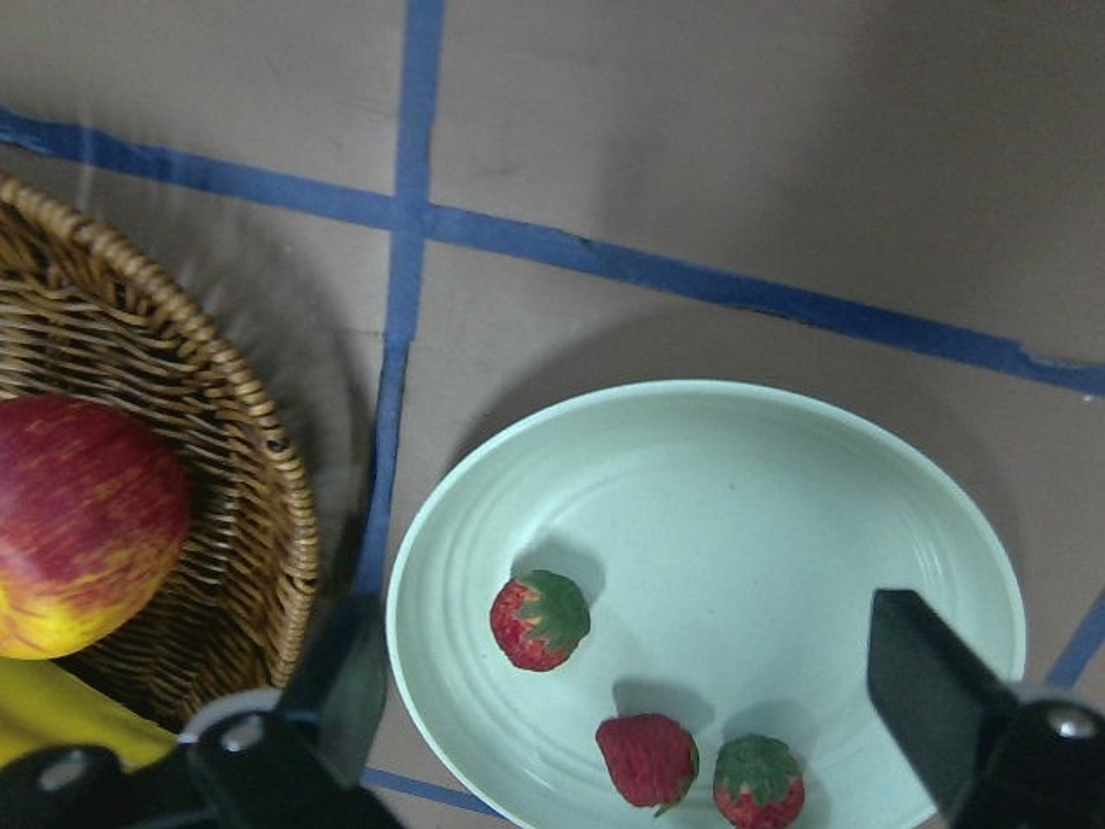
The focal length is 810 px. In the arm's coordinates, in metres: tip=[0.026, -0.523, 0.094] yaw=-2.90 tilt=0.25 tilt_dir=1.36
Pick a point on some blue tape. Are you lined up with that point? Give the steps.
Blue tape: at (1079, 643)
Where the gripper would land: (641, 433)
Error right in the image ≈ 0.142 m
Error up in the image ≈ -0.080 m
Image right, in the arm's axes = (cos(yaw), sin(yaw)) = (cos(-2.90), sin(-2.90)) = (-0.971, -0.239)
Image up, in the arm's axes = (-sin(yaw), cos(yaw)) = (0.239, -0.971)
Move = error right × image right + error up × image up = 0.142 × (-0.971, -0.239) + (-0.080) × (0.239, -0.971) = (-0.157, 0.044) m
New position = tip + move = (0.026, -0.523) + (-0.157, 0.044) = (-0.131, -0.479) m
Distance to move = √((-0.157)² + 0.044²) = 0.163 m
Lined up (within 0.02 m)? 0.163 ≥ 0.02, so no
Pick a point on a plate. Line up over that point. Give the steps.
Plate: at (727, 518)
Where the gripper would land: (641, 433)
Error right in the image ≈ 0.026 m
Error up in the image ≈ -0.033 m
Image right, in the arm's axes = (cos(yaw), sin(yaw)) = (cos(-2.90), sin(-2.90)) = (-0.971, -0.239)
Image up, in the arm's axes = (-sin(yaw), cos(yaw)) = (0.239, -0.971)
Move = error right × image right + error up × image up = 0.026 × (-0.971, -0.239) + (-0.033) × (0.239, -0.971) = (-0.033, 0.026) m
New position = tip + move = (0.026, -0.523) + (-0.033, 0.026) = (-0.007, -0.497) m
Distance to move = √((-0.033)² + 0.026²) = 0.042 m
Lined up before the move (within 0.02 m)? 0.042 ≥ 0.02, so no
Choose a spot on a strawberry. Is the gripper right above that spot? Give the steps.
Strawberry: at (539, 612)
Where the gripper would land: (641, 433)
Error right in the image ≈ -0.031 m
Error up in the image ≈ -0.058 m
Image right, in the arm's axes = (cos(yaw), sin(yaw)) = (cos(-2.90), sin(-2.90)) = (-0.971, -0.239)
Image up, in the arm's axes = (-sin(yaw), cos(yaw)) = (0.239, -0.971)
Move = error right × image right + error up × image up = -0.031 × (-0.971, -0.239) + (-0.058) × (0.239, -0.971) = (0.016, 0.064) m
New position = tip + move = (0.026, -0.523) + (0.016, 0.064) = (0.042, -0.459) m
Distance to move = √(0.016² + 0.064²) = 0.066 m
Lined up (within 0.02 m)? 0.066 ≥ 0.02, so no
